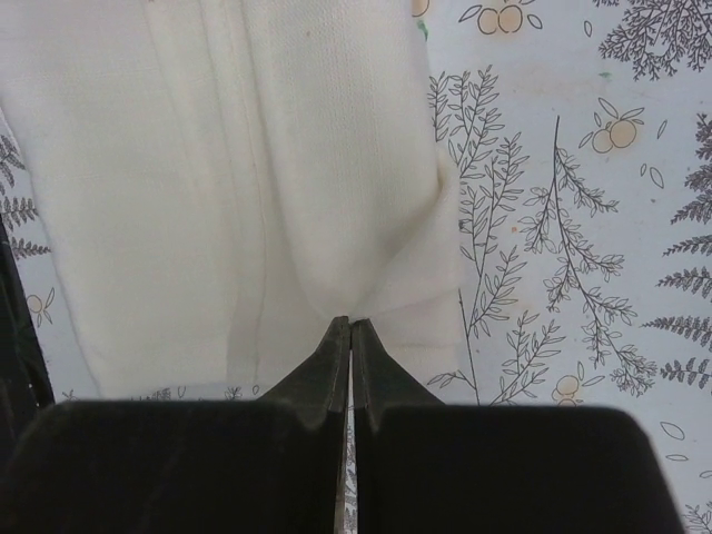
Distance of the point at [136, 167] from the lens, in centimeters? 17.6 cm
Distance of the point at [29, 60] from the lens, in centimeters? 16.5 cm
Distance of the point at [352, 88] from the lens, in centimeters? 15.2 cm
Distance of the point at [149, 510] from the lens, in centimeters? 2.9 cm
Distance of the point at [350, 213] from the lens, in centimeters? 16.5 cm
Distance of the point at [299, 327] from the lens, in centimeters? 19.2 cm
